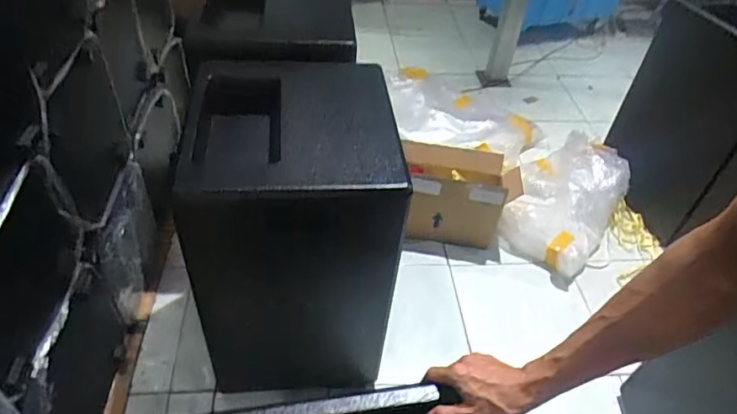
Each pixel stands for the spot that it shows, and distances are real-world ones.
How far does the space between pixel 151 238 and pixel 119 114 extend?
1.149 feet

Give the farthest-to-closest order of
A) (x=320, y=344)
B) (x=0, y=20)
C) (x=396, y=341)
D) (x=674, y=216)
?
(x=674, y=216) > (x=396, y=341) > (x=320, y=344) > (x=0, y=20)

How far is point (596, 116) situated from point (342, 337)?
1.773 m

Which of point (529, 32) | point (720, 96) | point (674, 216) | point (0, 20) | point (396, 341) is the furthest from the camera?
point (529, 32)

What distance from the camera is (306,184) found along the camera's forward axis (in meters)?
0.851

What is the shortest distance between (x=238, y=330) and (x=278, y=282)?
0.513 ft

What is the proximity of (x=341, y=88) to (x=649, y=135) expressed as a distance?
3.964 ft

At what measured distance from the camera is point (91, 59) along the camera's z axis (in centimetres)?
111.1

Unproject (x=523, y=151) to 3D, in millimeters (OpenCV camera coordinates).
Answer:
(632, -228, 2109)

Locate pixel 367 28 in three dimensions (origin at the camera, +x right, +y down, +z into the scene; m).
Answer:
(-0.006, -0.868, 2.513)

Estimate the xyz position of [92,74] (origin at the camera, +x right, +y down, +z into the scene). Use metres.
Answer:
(-0.596, -0.286, 1.117)

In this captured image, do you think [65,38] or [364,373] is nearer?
[65,38]

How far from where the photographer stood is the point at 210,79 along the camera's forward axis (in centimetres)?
101.6

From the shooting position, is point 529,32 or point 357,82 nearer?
point 357,82

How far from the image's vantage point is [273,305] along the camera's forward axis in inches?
42.54

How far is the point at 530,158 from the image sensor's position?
2.108m

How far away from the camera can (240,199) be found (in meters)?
0.855

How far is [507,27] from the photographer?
2.600 m

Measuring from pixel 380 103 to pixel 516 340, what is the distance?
2.993 ft

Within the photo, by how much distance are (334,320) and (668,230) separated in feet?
4.205

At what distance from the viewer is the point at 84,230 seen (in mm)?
1088

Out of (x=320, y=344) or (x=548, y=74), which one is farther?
(x=548, y=74)

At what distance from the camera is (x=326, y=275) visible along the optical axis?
106.0cm
